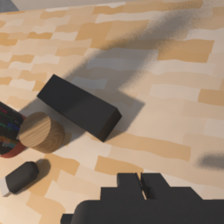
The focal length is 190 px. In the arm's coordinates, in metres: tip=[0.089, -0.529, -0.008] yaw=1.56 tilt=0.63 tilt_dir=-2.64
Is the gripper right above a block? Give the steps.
Block: at (80, 107)
Spot straight below the gripper: (147, 184)
Offset right in the picture ≈ -0.062 m
Offset up in the picture ≈ 0.082 m
Picture right, in the arm's axes = (cos(yaw), sin(yaw)) = (cos(1.56), sin(1.56)) = (0.011, 1.000)
Picture up, in the arm's axes = (-sin(yaw), cos(yaw)) = (-1.000, 0.011)
Move = offset right × picture right + offset up × picture up = -0.062 × (0.011, 1.000) + 0.082 × (-1.000, 0.011) = (-0.083, -0.061) m
Target = tip + move = (0.089, -0.529) + (-0.083, -0.061) = (0.006, -0.590) m
Length of the move = √((-0.083)² + (-0.061)²) = 0.103 m
Lined up (within 0.02 m)? 0.103 ≥ 0.02, so no
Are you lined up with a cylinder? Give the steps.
Cylinder: at (42, 133)
Spot straight below the gripper: (147, 184)
Offset right in the picture ≈ -0.103 m
Offset up in the picture ≈ 0.054 m
Picture right, in the arm's axes = (cos(yaw), sin(yaw)) = (cos(1.56), sin(1.56)) = (0.011, 1.000)
Picture up, in the arm's axes = (-sin(yaw), cos(yaw)) = (-1.000, 0.011)
Move = offset right × picture right + offset up × picture up = -0.103 × (0.011, 1.000) + 0.054 × (-1.000, 0.011) = (-0.055, -0.102) m
Target = tip + move = (0.089, -0.529) + (-0.055, -0.102) = (0.034, -0.631) m
Length of the move = √((-0.055)² + (-0.102)²) = 0.116 m
Lined up (within 0.02 m)? 0.116 ≥ 0.02, so no
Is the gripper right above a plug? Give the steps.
Plug: at (18, 178)
Spot straight below the gripper: (147, 184)
Offset right in the picture ≈ -0.138 m
Offset up in the picture ≈ 0.010 m
Picture right, in the arm's axes = (cos(yaw), sin(yaw)) = (cos(1.56), sin(1.56)) = (0.011, 1.000)
Picture up, in the arm's axes = (-sin(yaw), cos(yaw)) = (-1.000, 0.011)
Move = offset right × picture right + offset up × picture up = -0.138 × (0.011, 1.000) + 0.010 × (-1.000, 0.011) = (-0.012, -0.138) m
Target = tip + move = (0.089, -0.529) + (-0.012, -0.138) = (0.077, -0.667) m
Length of the move = √((-0.012)² + (-0.138)²) = 0.139 m
Lined up (within 0.02 m)? 0.139 ≥ 0.02, so no
